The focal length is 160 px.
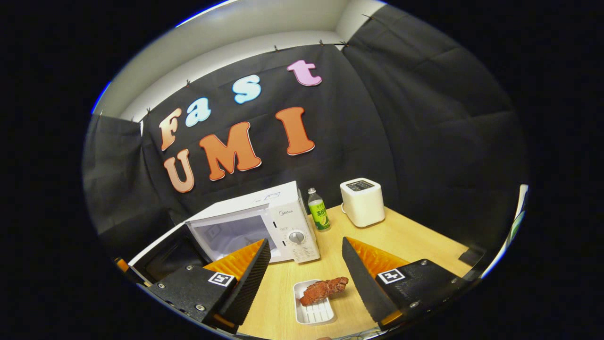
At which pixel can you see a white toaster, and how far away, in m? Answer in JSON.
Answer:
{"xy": [362, 200], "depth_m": 0.468}

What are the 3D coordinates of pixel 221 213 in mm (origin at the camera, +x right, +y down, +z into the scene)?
(-244, 136, 387)

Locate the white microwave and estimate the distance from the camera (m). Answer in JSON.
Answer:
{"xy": [283, 212], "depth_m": 0.356}

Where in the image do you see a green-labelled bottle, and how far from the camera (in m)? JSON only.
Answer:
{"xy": [318, 210], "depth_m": 0.549}

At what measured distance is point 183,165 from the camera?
0.793m

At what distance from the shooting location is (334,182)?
830 mm

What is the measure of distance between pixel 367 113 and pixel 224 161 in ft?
3.001

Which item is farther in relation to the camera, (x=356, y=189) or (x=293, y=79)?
(x=293, y=79)

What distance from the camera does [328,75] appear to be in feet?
2.515

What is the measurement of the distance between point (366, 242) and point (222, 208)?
49.7 cm

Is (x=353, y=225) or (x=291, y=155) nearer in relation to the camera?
(x=353, y=225)

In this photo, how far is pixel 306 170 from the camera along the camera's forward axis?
32.23 inches

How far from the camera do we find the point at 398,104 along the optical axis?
0.647 m

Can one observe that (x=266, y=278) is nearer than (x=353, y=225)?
Yes

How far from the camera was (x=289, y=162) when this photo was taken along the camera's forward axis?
2.661ft

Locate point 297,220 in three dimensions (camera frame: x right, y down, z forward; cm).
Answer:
(-1.4, 13.5, 36.1)

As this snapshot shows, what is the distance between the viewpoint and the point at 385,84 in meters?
0.659

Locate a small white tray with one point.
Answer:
[314, 312]

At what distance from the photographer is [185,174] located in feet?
2.639

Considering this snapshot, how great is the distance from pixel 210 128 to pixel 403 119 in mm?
1145

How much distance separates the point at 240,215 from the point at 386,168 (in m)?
0.833
